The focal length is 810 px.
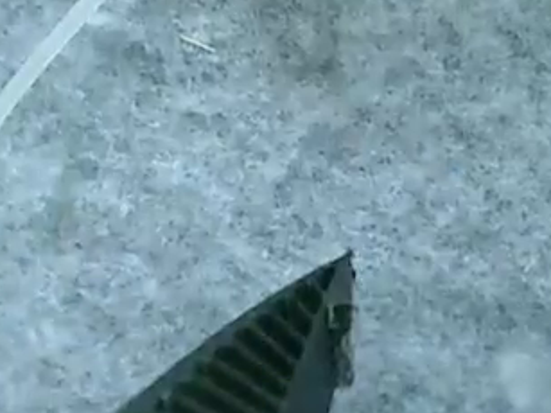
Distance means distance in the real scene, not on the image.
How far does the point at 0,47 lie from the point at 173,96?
34mm

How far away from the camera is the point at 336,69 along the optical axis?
13.6 cm

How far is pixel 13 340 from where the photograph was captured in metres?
0.153

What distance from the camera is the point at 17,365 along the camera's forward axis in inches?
6.02

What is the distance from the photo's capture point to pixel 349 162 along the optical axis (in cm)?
13.6

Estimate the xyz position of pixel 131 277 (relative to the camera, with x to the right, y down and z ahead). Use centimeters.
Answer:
(-2.5, 1.2, 14.7)

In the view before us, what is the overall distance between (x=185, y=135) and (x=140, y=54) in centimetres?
1.6

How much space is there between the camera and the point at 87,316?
5.87 inches

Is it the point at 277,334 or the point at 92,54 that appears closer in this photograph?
the point at 277,334

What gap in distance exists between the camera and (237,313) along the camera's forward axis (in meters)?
0.142

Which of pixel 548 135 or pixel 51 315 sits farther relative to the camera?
pixel 51 315

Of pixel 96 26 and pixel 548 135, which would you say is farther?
pixel 96 26

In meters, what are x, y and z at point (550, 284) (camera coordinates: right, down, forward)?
(0.044, 0.013, 0.128)

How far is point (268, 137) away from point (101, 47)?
3.4 cm

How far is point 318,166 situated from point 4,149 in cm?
5.8

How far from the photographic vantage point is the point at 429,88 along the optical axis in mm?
132

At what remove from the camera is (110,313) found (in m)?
0.148

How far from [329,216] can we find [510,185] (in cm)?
3.1

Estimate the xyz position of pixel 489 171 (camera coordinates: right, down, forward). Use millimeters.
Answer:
(35, -6, 129)

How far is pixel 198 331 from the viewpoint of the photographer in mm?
144
